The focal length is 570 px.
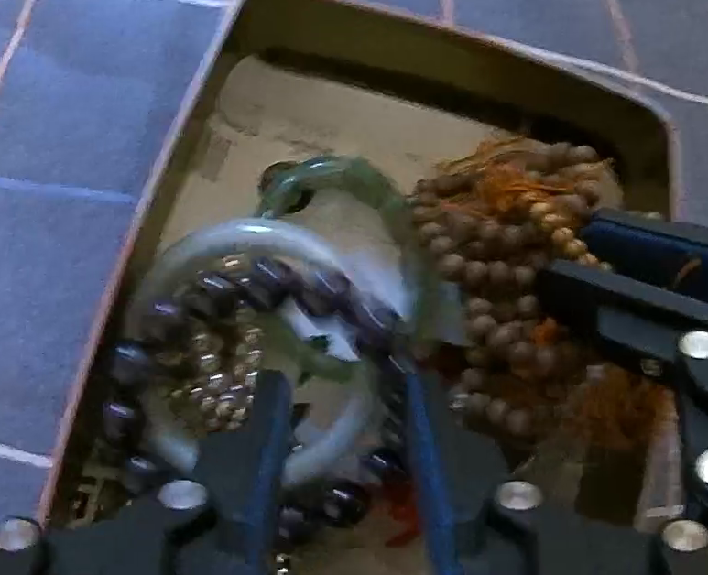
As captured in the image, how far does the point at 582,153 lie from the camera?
0.159 meters

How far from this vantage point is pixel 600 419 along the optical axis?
0.139 meters

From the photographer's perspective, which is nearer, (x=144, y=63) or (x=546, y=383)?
(x=546, y=383)

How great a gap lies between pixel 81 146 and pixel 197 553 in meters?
0.156

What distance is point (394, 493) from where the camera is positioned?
0.161m

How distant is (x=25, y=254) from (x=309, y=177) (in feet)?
0.331

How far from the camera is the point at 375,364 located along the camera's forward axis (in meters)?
0.145

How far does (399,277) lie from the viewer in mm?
175

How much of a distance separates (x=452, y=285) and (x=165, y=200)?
85 millimetres

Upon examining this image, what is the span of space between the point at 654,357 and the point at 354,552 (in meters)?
0.106

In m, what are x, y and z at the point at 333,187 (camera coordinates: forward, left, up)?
(0.185, 0.007, 0.033)

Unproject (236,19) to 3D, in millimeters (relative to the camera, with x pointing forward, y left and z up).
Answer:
(155, 36, 81)

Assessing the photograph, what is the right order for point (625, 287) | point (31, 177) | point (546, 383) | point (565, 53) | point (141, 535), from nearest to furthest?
point (141, 535) → point (625, 287) → point (546, 383) → point (31, 177) → point (565, 53)

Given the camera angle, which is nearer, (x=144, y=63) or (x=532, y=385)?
(x=532, y=385)

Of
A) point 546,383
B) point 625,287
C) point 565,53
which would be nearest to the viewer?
point 625,287

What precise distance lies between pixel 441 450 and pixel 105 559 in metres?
0.057

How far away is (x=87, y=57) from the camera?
7.36 inches

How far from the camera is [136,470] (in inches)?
5.50

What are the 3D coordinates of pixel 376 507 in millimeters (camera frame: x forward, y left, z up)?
(162, -7, -67)

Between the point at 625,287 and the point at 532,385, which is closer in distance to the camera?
the point at 625,287

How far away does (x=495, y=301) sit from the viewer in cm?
15.1

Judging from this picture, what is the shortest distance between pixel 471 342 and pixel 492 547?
0.085 metres

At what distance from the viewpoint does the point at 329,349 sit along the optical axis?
0.155 metres
